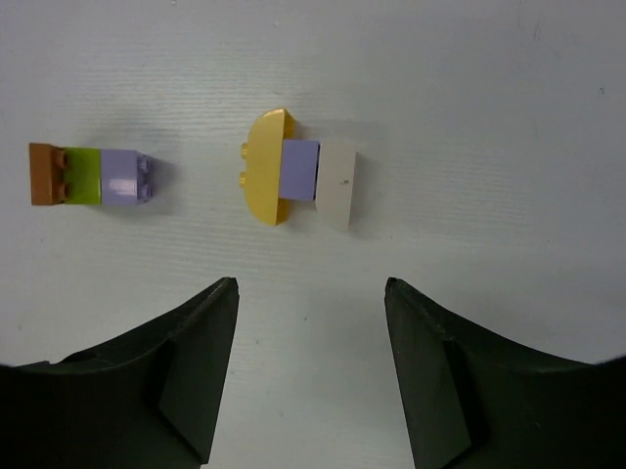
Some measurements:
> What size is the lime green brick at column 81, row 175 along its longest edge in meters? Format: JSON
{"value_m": 0.030}
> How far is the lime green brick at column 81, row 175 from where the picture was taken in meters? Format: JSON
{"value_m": 0.207}
